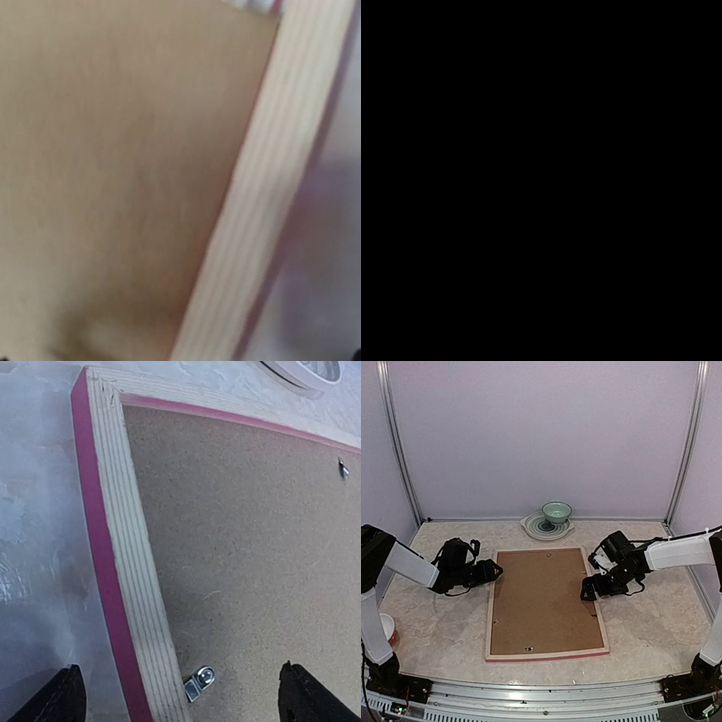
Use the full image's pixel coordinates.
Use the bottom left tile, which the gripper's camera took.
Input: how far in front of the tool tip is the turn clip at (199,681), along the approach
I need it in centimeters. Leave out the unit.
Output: 1.4
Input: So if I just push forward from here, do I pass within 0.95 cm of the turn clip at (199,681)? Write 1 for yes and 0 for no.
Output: 0
